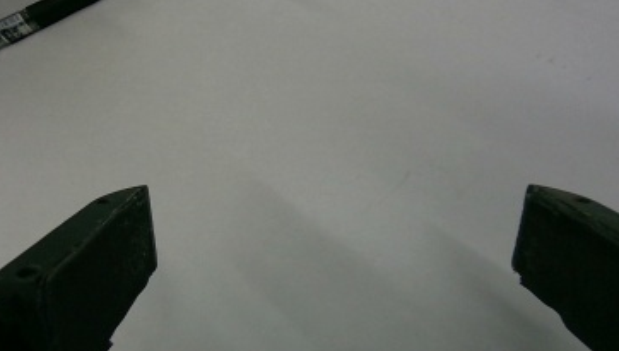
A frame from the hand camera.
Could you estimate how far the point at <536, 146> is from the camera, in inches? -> I'd estimate 5.3 in.
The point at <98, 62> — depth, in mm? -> Depth: 189 mm.
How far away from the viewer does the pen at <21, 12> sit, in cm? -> About 20.3 cm.
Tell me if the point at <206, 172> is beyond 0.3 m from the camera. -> no
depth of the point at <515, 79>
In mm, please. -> About 152 mm.
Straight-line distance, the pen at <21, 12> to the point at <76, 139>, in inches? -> Best guess: 4.0 in.
